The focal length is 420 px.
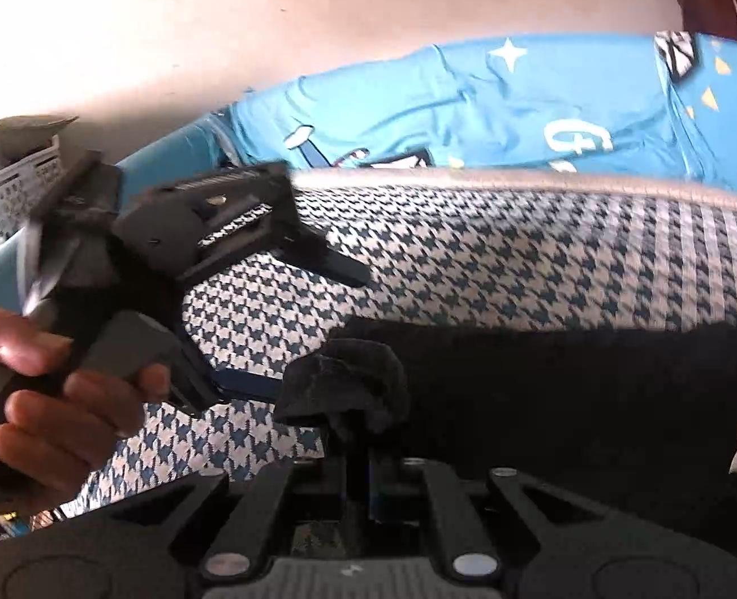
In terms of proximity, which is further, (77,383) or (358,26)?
(358,26)

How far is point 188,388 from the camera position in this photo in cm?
23.0

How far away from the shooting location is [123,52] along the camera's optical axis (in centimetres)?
69.2

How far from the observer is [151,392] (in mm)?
158

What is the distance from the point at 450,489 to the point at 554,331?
213 mm

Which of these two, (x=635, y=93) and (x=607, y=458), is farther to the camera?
(x=635, y=93)

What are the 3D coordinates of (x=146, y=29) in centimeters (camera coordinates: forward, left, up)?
(68.6, 46.7, 60.7)

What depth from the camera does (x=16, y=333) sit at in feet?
0.382

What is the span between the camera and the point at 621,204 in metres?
0.359

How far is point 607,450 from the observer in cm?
18.2

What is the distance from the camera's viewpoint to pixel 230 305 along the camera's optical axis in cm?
41.6

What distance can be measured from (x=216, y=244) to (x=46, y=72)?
3.053 feet

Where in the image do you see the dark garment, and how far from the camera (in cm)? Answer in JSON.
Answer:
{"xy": [562, 396], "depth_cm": 21.8}

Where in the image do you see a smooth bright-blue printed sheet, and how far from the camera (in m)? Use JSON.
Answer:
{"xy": [545, 102], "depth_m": 0.417}

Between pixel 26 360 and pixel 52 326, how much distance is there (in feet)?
0.089

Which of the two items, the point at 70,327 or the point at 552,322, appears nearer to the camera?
the point at 70,327

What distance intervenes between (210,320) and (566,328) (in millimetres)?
325

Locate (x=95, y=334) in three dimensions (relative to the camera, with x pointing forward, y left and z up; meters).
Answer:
(0.155, 0.118, -0.013)

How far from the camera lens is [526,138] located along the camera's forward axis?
445 millimetres
